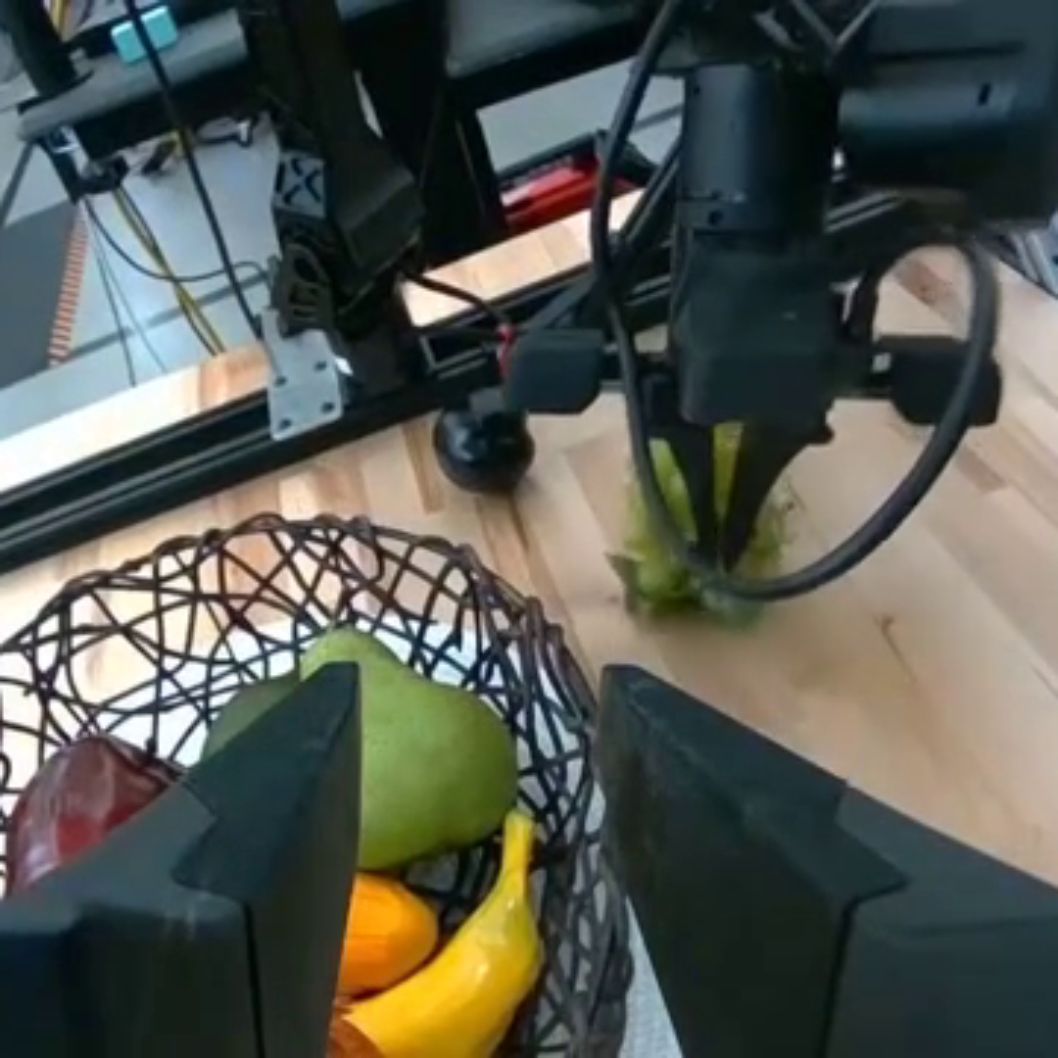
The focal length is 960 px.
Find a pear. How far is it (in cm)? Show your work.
Location: (395, 739)
Edges: (359, 633), (457, 847)
Size in the image = sqrt((457 - 359)^2 + (847 - 633)^2) = 235 px
True size: about 8.7 cm
Distance from the camera = focal length * true size / size in the image = 960 * 8.7 / 235 = 35.5 cm
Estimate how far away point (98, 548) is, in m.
0.621
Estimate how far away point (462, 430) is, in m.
0.518
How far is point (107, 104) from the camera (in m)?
0.876
